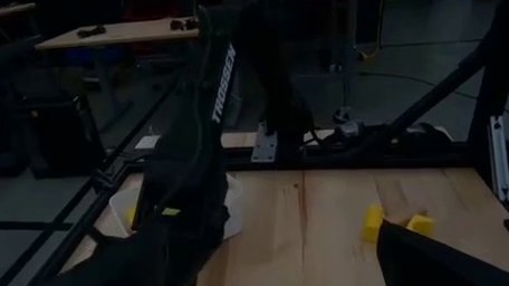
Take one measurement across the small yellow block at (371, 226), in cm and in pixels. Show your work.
Actual size ≈ 6.4 cm
Opposite edges: (368, 241), (377, 204)
Size in the image = √((377 − 368)² + (241 − 204)²) = 38 px
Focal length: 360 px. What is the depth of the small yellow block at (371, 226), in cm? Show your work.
Depth = focal length × actual size ÷ size in the image = 360 × 6.4 ÷ 38 = 60.6 cm
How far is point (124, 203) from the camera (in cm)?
60.7
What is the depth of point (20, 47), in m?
3.32
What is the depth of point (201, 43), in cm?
38.8
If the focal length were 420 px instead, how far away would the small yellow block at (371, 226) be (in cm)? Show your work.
Depth = focal length × actual size ÷ size in the image = 420 × 6.4 ÷ 38 = 70.7 cm
